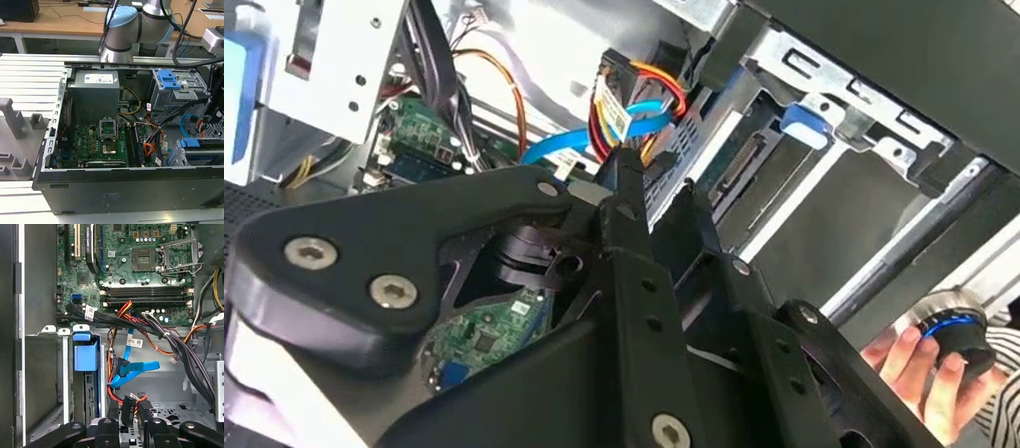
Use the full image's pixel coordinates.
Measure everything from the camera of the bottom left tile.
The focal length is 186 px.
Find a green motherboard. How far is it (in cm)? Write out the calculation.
Position in the image: (145, 270)
Edges: (57, 274), (192, 275)
Apparent span = √((192 − 57)² + (275 − 274)²) = 135 px
Physical span ≈ 24.0 cm
Distance from the camera = focal length × physical span ÷ apparent span = 186 × 24.0 ÷ 135 = 33.1 cm
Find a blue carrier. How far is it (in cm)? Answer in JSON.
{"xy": [85, 357], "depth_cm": 19.1}
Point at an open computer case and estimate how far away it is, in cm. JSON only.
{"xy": [6, 340], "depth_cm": 17.7}
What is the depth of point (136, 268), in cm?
33.0
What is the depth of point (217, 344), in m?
0.24
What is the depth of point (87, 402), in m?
0.20
